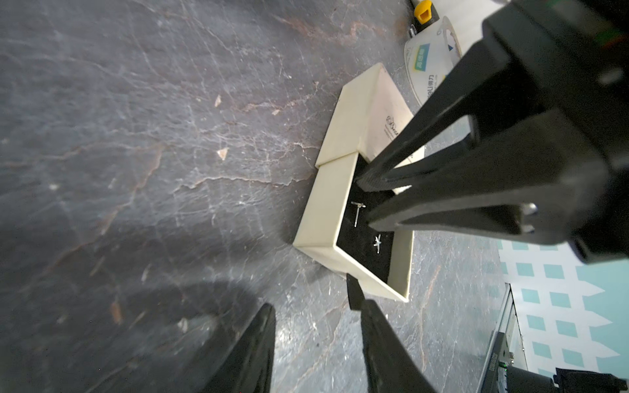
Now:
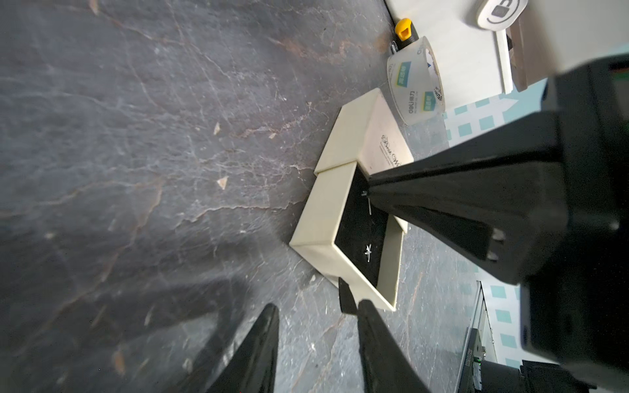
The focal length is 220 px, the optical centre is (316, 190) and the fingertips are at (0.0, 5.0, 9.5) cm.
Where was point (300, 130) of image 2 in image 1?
[306, 109]
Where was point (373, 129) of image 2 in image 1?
[376, 112]
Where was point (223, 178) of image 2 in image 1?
[223, 149]
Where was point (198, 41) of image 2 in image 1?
[201, 16]
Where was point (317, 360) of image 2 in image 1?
[319, 340]
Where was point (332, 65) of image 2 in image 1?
[342, 46]
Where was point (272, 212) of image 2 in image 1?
[274, 187]
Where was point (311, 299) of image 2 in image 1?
[313, 277]
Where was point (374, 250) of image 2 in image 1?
[385, 239]
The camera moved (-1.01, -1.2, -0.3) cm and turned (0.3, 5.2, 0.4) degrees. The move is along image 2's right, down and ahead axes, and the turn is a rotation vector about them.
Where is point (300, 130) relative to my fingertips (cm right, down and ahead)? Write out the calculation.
In image 1: (306, 109)
Lens distortion: small
Corrected for the turn = (306, 109) rotated by (-0.3, -5.2, -0.4) degrees = (285, 110)
Parallax in y = 110 − 130 = -20 px
Pixels from centre = 110 − 190 = -80 px
Depth = (focal length × move down − pixels from centre × move ahead) ÷ parallax = (220 × (-1.2) − (-80) × (-0.3)) ÷ (-20) = (-264 − 24) ÷ (-20) = -288 ÷ (-20) = 14.4 cm
Right of the camera ≈ -1.0 cm
Down from the camera ≈ -3.7 cm
From the fingertips = (right, down, depth) − fingertips = (-1.0, -3.7, 14.4) − (0.0, 5.0, 9.5) = (-1.0, -8.7, 4.9) cm
Between the fingers? no
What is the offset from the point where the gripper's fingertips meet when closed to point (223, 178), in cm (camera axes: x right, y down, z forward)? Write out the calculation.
In image 1: (223, 149)
Lens distortion: small
Corrected for the turn = (223, 149) rotated by (-0.3, -5.2, -0.4) degrees = (198, 149)
Parallax in y = 149 − 178 = -29 px
Pixels from centre = 149 − 190 = -41 px
Depth = (focal length × move down − pixels from centre × move ahead) ÷ parallax = (220 × (-1.2) − (-41) × (-0.3)) ÷ (-29) = (-264 − 12.3) ÷ (-29) = -276.3 ÷ (-29) = 9.5 cm
Right of the camera = (x − centre x) × depth ÷ focal length = (223 − 316) × 9.5 ÷ 220 = -4.0 cm
Down from the camera = (y − centre y) × depth ÷ focal length = (178 − 190) × 9.5 ÷ 220 = -0.5 cm
From the fingertips = (right, down, depth) − fingertips = (-4.0, -0.5, 9.5) − (0.0, 5.0, 9.5) = (-4.0, -5.5, 0.0) cm
Between the fingers? no
